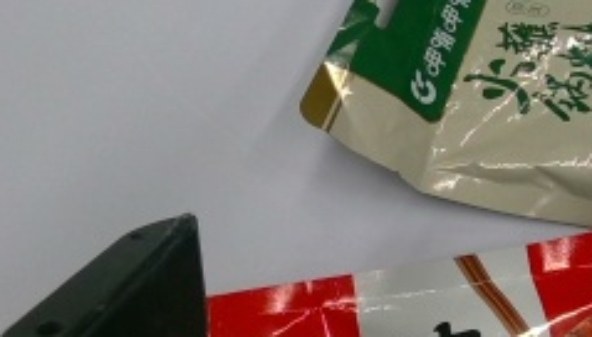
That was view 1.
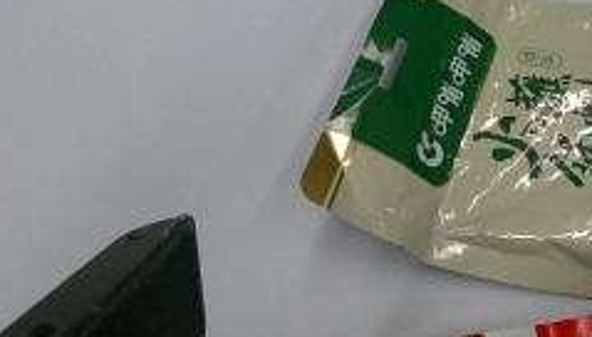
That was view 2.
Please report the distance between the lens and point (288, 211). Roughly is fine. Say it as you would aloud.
eight inches
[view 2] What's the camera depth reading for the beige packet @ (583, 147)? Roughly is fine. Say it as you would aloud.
seven inches
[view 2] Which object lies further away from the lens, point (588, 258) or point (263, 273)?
point (263, 273)
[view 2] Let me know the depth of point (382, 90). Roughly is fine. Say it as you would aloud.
eight inches
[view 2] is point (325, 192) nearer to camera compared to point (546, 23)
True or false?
true
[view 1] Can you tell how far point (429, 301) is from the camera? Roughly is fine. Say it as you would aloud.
six inches
